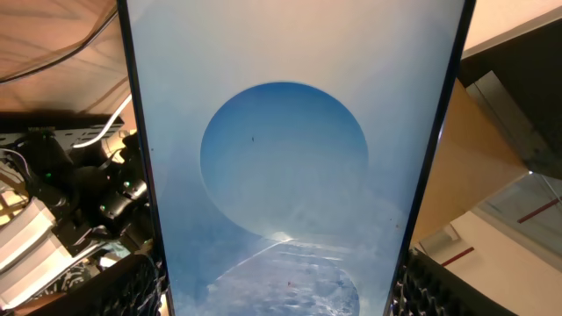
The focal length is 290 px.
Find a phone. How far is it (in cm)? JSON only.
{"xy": [291, 90], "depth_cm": 7.3}
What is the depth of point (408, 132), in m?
0.08
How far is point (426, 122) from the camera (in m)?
0.08
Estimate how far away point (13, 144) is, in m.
0.42
